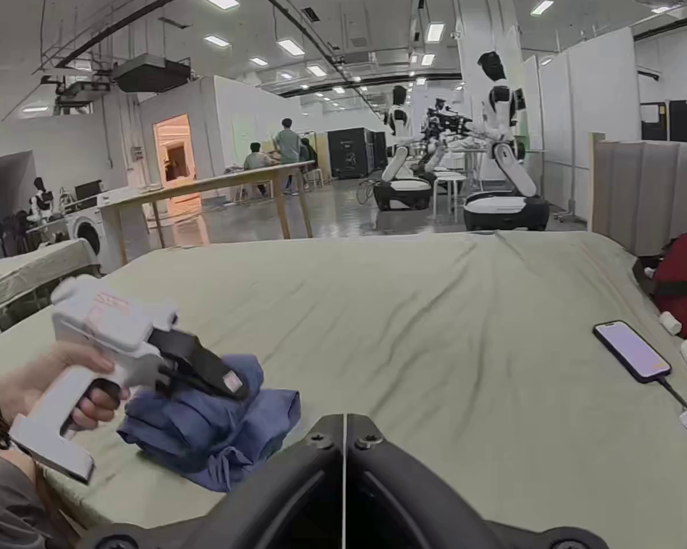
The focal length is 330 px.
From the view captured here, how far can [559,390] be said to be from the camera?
1.205 feet

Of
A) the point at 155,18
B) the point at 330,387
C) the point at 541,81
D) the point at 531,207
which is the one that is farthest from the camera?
the point at 155,18

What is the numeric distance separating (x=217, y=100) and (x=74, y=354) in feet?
25.253

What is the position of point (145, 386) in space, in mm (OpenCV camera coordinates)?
(-219, 122, 307)

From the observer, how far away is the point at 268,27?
6.676 meters

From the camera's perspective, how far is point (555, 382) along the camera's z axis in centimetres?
38.3

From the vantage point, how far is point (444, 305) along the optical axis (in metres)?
0.640

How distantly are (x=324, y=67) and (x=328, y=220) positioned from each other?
5707 millimetres

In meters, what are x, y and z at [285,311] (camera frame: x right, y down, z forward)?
(-0.125, 0.079, 0.696)

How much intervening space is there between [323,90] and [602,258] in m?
8.275

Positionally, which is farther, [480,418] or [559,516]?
[480,418]

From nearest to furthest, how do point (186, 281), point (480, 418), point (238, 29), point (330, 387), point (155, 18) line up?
1. point (480, 418)
2. point (330, 387)
3. point (186, 281)
4. point (155, 18)
5. point (238, 29)

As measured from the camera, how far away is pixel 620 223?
2.566 feet

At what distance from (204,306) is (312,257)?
39.8 centimetres

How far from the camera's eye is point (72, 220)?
2.361 meters

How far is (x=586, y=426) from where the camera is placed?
0.979 feet

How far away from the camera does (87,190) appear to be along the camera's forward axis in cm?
578.0

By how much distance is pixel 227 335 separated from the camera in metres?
0.617

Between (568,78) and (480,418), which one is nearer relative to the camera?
(480,418)

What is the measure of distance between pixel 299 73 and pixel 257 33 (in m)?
1.604

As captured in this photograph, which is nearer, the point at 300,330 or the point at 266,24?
the point at 300,330

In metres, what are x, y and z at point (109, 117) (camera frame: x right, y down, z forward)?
(-5.673, -3.810, 6.050)

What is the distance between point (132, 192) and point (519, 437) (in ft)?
10.128
